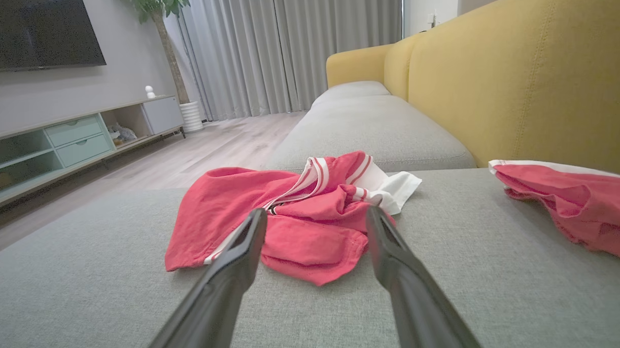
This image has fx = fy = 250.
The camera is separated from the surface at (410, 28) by 2746 mm.
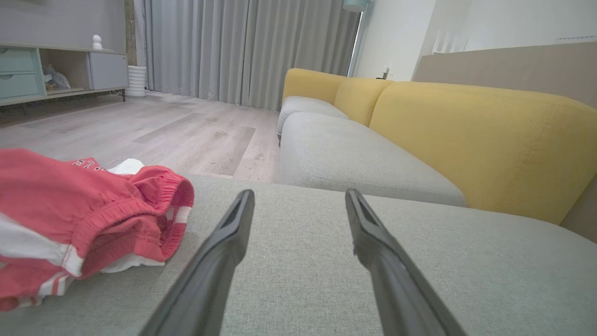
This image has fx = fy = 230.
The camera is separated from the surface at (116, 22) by 2524 mm.
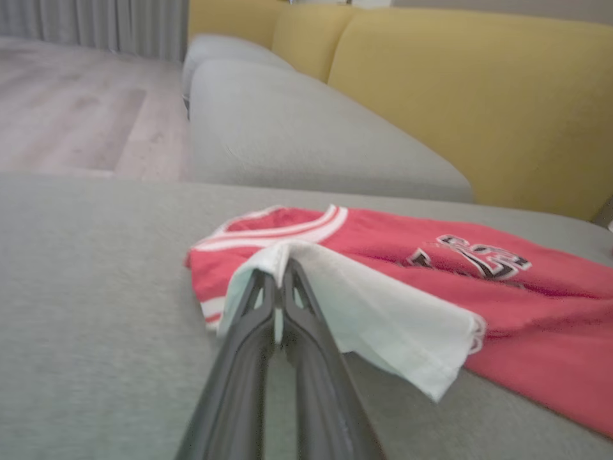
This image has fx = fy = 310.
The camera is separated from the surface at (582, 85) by 604 mm.
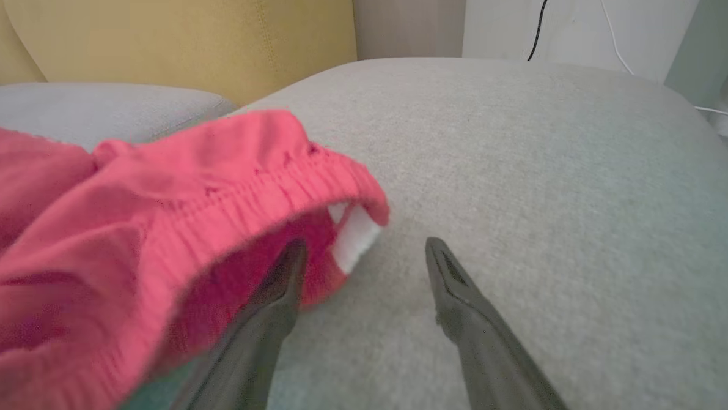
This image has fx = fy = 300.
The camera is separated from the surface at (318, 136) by 225 mm.
